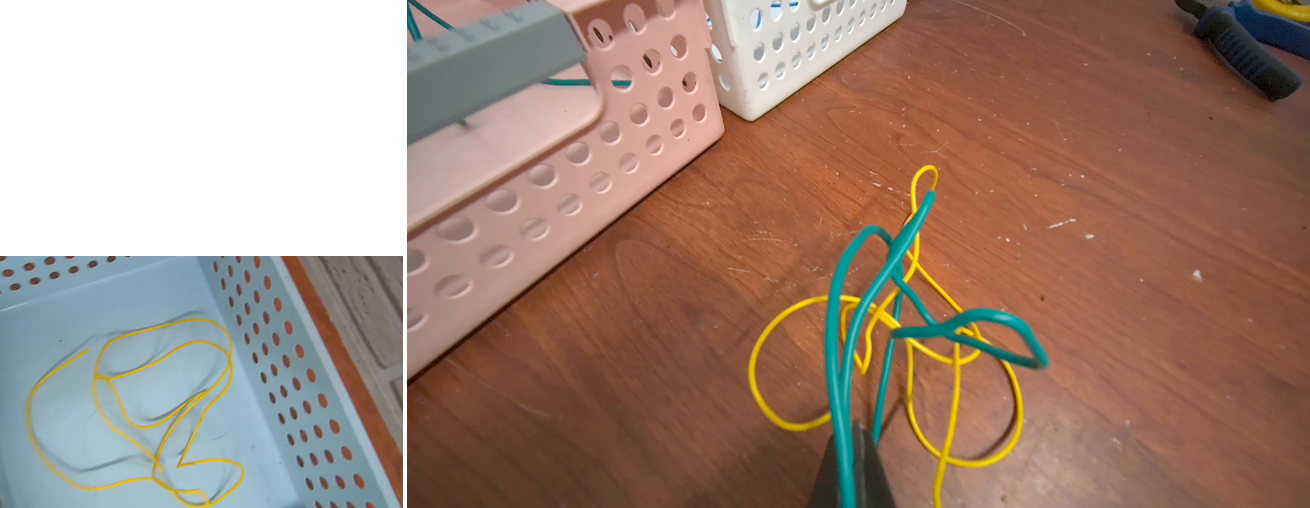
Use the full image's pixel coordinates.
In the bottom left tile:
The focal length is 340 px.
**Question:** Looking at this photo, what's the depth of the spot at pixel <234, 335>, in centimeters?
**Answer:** 27.8 cm

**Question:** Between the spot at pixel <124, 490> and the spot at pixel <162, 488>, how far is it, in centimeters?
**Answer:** 2.7 cm

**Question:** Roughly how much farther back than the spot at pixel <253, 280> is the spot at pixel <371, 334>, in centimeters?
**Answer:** 12.2 cm

